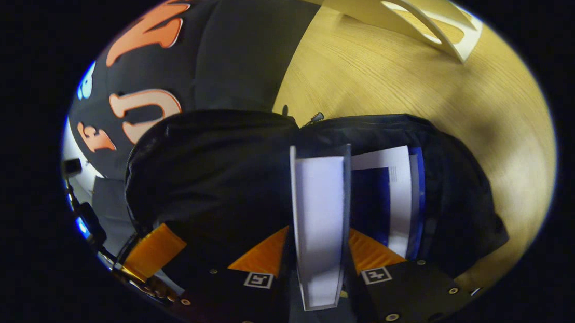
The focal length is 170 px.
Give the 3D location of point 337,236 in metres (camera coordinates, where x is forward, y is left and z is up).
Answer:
(0.095, -0.031, -0.056)

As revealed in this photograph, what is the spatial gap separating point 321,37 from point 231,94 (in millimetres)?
369

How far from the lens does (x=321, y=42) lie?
1.011ft

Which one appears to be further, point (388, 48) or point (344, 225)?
point (388, 48)

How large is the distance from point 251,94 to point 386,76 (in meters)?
0.498

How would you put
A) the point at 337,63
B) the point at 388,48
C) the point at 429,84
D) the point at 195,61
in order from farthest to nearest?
the point at 195,61, the point at 337,63, the point at 388,48, the point at 429,84

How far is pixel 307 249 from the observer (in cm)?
9.6

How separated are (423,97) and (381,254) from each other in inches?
7.56

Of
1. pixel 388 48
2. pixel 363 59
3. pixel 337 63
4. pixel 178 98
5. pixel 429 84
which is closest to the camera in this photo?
pixel 429 84

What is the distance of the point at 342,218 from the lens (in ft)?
0.308

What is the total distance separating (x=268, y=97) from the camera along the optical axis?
0.611 m

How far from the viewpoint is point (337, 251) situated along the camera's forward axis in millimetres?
96

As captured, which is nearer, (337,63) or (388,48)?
(388,48)

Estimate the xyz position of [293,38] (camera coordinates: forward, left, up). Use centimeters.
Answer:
(39.4, -0.3, 44.6)

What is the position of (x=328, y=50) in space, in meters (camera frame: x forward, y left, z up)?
(0.291, -0.083, 0.288)

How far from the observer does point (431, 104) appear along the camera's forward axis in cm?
12.4

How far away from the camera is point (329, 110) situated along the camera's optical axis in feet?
1.036

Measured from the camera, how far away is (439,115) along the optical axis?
117mm

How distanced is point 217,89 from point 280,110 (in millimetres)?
250

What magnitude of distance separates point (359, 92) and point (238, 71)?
410 millimetres

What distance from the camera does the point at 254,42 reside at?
14.62 inches

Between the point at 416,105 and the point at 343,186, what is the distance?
0.529 feet

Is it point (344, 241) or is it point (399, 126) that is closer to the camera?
point (344, 241)
